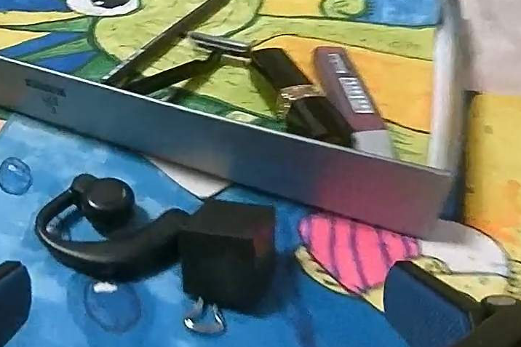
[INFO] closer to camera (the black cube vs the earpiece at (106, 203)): black cube
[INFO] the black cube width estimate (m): 0.034
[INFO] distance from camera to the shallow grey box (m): 0.207
